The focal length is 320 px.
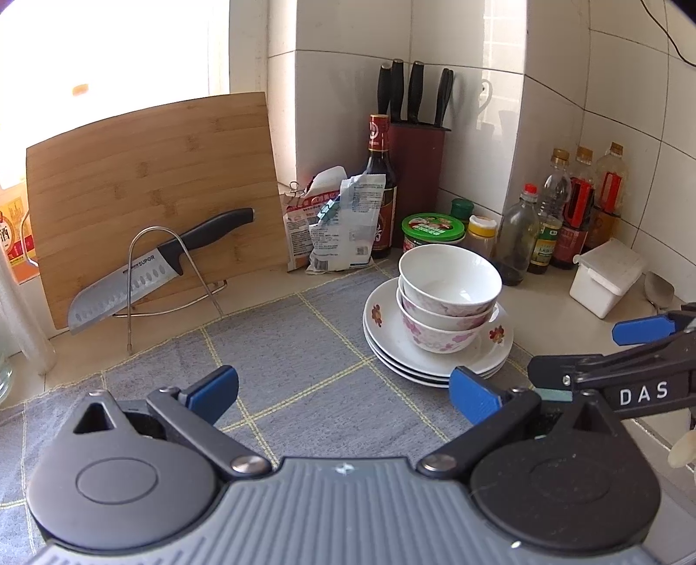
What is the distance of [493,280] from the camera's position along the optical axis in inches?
12.43

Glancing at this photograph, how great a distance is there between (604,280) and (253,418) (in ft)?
1.758

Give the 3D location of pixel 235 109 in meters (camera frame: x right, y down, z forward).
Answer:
(-0.144, -0.241, 0.364)

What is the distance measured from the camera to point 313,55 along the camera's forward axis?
414mm

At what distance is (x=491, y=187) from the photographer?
1.613 ft

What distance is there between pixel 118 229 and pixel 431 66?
22.61 inches

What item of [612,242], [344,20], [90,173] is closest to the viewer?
[90,173]

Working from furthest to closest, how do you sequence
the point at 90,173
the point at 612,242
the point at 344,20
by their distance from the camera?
the point at 612,242 > the point at 344,20 > the point at 90,173

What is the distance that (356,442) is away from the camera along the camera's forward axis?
0.915 feet

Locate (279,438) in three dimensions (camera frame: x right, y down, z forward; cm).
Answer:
(-6.1, 13.8, 27.9)

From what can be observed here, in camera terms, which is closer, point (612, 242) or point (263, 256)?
point (263, 256)

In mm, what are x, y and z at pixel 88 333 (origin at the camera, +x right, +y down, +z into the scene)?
(-382, 62, 369)

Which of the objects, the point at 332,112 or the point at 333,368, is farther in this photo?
the point at 332,112

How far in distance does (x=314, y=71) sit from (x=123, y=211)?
354mm

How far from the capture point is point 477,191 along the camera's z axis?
1.698 ft

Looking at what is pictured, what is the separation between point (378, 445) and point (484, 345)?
175mm

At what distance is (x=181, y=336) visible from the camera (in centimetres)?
38.0

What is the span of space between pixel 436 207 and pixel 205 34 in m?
0.570

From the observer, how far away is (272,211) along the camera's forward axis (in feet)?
1.368

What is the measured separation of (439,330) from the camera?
0.305 metres

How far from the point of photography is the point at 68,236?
0.943 feet

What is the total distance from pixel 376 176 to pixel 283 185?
0.181m
